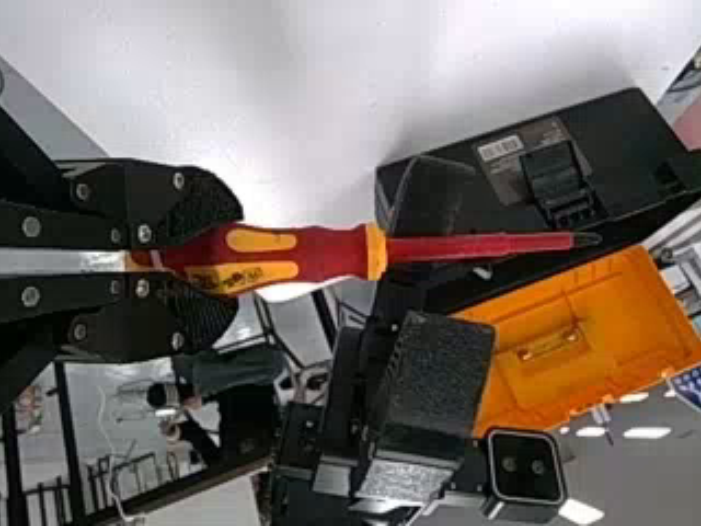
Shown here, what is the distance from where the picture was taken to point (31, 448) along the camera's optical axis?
4.284 meters

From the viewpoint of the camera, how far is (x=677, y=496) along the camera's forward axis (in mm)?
5025

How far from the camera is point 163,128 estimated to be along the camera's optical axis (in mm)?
358

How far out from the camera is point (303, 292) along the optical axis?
79.2cm

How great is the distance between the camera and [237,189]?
465 millimetres

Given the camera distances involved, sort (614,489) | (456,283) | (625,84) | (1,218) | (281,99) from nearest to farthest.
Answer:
1. (1,218)
2. (281,99)
3. (625,84)
4. (456,283)
5. (614,489)

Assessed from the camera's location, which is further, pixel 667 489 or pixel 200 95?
pixel 667 489

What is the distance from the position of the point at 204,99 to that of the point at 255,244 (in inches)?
8.39

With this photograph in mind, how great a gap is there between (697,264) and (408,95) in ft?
30.670

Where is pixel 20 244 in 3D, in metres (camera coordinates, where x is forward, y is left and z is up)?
(0.111, 0.073, 0.004)

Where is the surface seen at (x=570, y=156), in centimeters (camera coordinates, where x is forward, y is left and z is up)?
(47.3, -22.7, 11.0)

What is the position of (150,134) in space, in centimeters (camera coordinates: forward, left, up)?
(36.0, 14.7, 9.5)

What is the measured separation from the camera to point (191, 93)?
0.337 m

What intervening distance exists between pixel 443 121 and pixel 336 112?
0.124 meters

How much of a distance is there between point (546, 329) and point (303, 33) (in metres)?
0.508

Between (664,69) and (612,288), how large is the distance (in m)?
0.295

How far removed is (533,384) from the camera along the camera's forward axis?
0.612 metres

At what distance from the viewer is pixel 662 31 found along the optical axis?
0.448 metres

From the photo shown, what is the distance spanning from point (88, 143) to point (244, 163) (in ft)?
3.959

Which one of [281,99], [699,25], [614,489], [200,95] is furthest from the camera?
[614,489]

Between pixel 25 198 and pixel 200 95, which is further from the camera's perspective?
pixel 200 95

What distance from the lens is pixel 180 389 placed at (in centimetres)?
215.8
